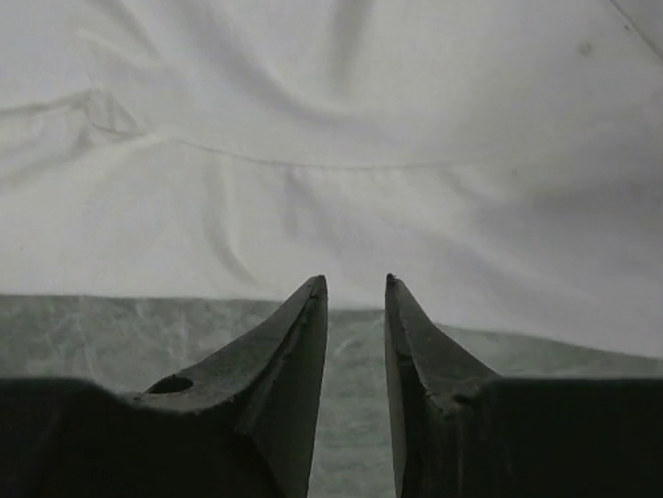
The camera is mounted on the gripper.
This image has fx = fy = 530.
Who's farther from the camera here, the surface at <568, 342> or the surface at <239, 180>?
The surface at <239, 180>.
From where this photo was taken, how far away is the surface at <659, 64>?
15.5 centimeters.
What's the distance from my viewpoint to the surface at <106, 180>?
27.4 centimeters.
